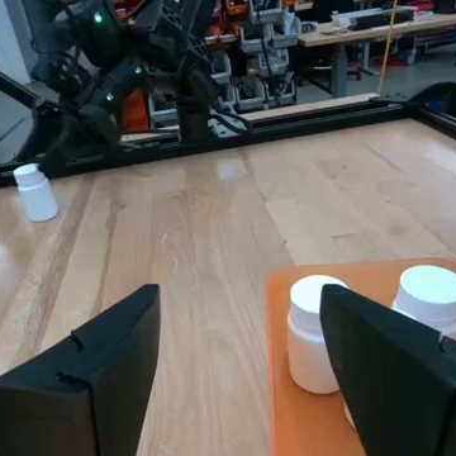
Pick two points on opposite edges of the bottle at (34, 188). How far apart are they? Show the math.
Actual size ~ 7.4 cm
Endpoints: (26, 165), (45, 219)
Apparent size = sqrt((45 - 26)**2 + (219 - 165)**2) = 57 px
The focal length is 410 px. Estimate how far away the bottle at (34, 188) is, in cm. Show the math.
Distance = focal length * actual size / apparent size = 410 * 7.4 / 57 = 53.2 cm
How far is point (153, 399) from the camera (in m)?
0.283
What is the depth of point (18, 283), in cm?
42.8
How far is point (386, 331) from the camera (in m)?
0.076
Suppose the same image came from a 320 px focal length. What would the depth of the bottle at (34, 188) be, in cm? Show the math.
Distance = focal length * actual size / apparent size = 320 * 7.4 / 57 = 41.5 cm
